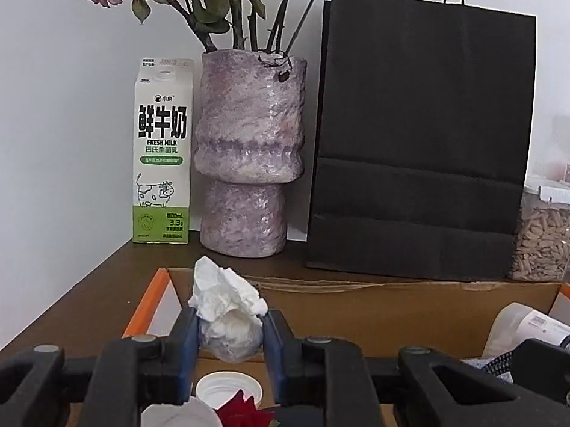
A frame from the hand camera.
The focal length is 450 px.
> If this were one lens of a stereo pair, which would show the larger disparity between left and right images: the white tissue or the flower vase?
the white tissue
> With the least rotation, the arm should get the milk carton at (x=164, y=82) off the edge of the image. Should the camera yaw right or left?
right
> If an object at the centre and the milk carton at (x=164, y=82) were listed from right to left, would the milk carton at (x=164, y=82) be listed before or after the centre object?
after
